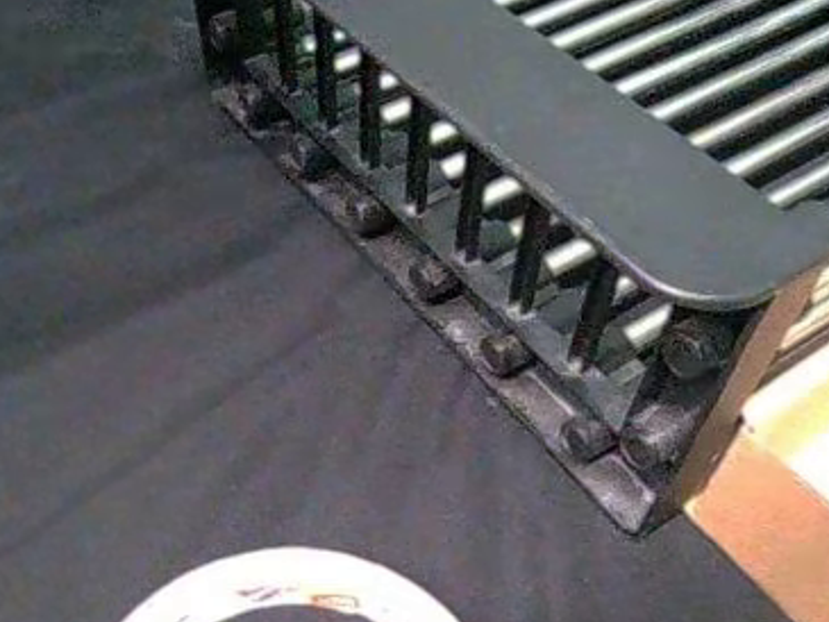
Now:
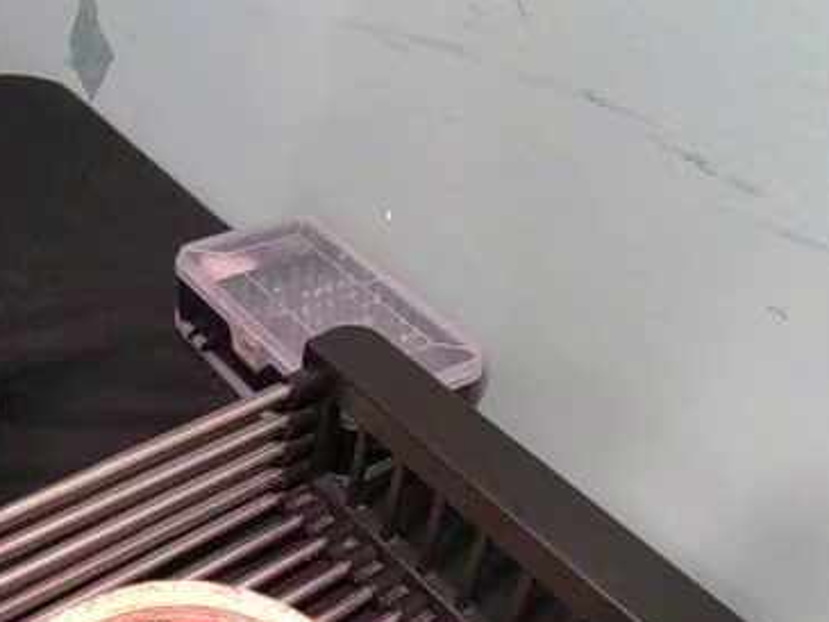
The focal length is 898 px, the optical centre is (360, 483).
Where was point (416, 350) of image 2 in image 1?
out of view
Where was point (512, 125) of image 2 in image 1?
out of view
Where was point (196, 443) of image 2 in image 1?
out of view
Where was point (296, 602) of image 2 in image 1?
out of view
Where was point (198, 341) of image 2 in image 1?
out of view
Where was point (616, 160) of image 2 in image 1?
out of view
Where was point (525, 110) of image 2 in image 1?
out of view
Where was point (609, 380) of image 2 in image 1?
out of view
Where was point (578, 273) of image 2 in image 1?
out of view
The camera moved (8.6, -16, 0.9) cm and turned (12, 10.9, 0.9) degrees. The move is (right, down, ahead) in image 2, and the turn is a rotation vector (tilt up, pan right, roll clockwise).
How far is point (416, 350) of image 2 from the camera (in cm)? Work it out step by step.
Match in image 1: out of view, so can't triangulate
Depth by eye ≈ 42.2 cm
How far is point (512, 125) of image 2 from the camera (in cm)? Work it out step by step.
Match in image 1: out of view, so can't triangulate
Depth by eye ≈ 38.0 cm
